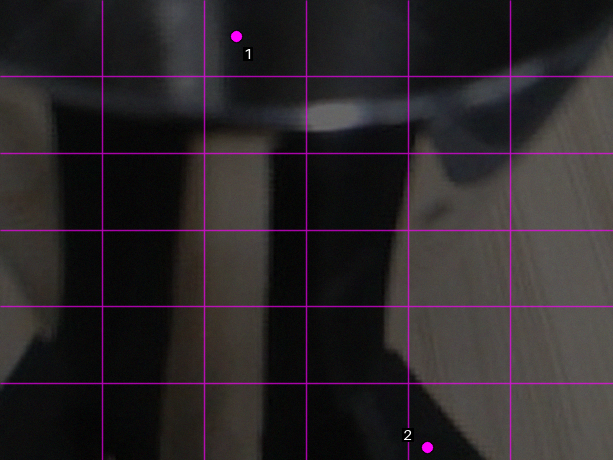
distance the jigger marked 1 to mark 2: 40 millimeters
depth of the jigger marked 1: 107 millimeters
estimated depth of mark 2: 91 millimeters
